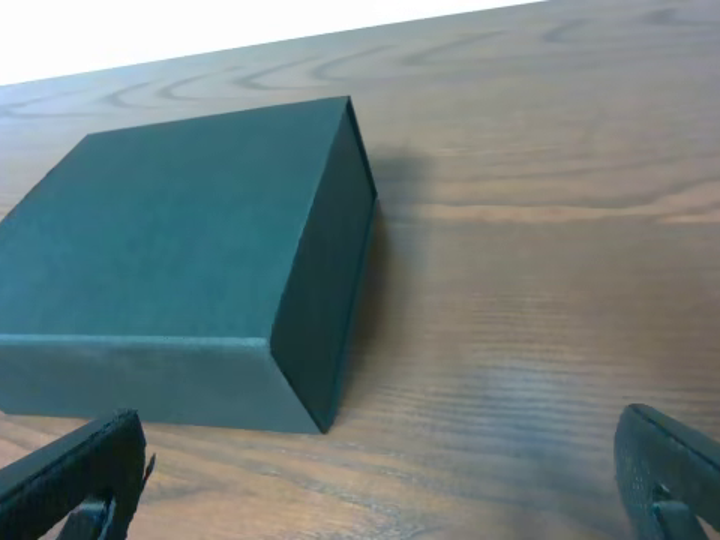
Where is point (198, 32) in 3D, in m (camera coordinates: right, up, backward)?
(-0.214, 0.317, -0.648)

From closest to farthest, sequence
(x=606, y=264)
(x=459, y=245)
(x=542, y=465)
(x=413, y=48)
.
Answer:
(x=542, y=465) → (x=606, y=264) → (x=459, y=245) → (x=413, y=48)

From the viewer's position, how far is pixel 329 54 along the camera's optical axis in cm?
54.5

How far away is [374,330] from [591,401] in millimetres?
116

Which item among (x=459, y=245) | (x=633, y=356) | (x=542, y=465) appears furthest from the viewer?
(x=459, y=245)

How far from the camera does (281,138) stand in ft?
0.916

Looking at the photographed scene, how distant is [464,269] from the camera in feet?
0.952

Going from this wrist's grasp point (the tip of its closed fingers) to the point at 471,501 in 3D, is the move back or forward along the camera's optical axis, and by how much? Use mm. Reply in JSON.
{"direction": "forward", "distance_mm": 109}

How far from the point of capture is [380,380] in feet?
0.834

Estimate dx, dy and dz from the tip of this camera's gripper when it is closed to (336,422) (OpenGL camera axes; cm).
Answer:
(-1.4, -4.2, -15.0)

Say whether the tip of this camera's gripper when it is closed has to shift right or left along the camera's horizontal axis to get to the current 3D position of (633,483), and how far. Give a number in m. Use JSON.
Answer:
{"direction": "right", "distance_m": 0.047}

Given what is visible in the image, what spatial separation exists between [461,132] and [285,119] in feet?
0.510

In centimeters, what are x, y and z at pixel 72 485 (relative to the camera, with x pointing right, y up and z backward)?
(-4.5, -3.4, -7.7)

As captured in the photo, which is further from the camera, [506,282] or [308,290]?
[506,282]

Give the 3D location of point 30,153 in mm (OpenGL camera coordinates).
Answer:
(-379, 134, -565)

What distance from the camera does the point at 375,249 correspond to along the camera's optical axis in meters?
0.319

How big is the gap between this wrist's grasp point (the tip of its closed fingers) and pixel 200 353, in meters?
0.119

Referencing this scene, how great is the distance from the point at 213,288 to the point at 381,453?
0.355 ft

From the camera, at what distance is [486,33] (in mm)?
489

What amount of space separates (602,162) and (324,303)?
0.216 m

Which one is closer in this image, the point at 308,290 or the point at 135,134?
the point at 308,290

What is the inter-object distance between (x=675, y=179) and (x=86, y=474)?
1.101 feet

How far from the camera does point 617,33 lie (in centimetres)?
42.7

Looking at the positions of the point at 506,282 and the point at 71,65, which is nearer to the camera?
the point at 506,282

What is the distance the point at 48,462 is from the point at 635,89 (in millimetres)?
426

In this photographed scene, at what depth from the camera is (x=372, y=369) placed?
0.259m

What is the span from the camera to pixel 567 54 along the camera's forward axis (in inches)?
16.71
